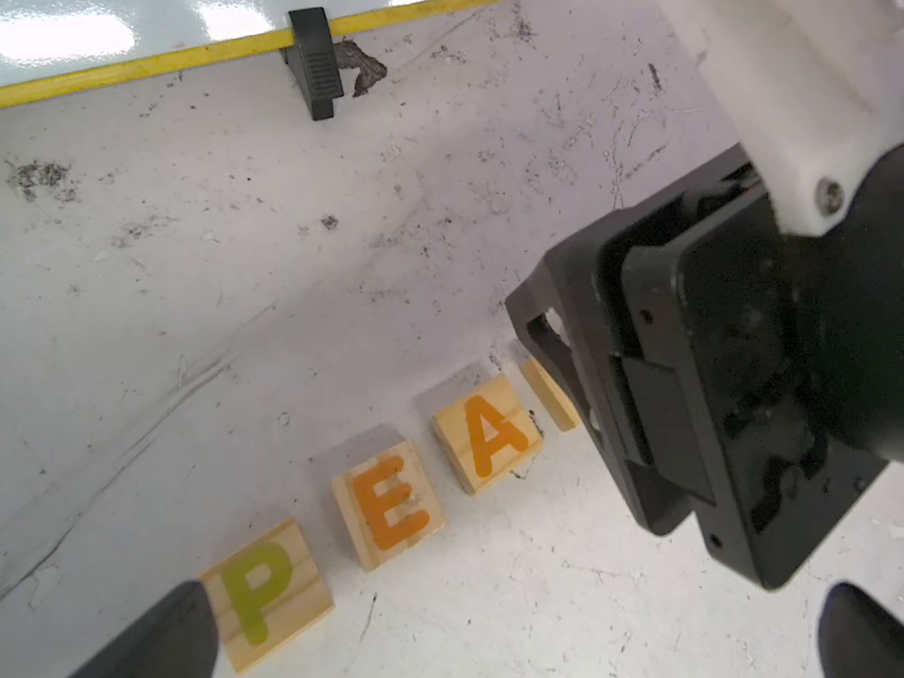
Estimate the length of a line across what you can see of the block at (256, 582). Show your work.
Actual span: about 2.9 cm
Endpoints: (237, 553), (293, 637)
Apparent span = sqrt((293 - 237)^2 + (637 - 553)^2) = 101 px
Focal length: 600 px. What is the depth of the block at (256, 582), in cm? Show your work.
Depth = focal length * actual span / apparent span = 600 * 2.9 / 101 = 17.2 cm
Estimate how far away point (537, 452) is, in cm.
23.3
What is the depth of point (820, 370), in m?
0.109
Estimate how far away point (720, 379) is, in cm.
10.1
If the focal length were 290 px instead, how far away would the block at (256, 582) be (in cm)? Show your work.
Depth = focal length * actual span / apparent span = 290 * 2.9 / 101 = 8.3 cm
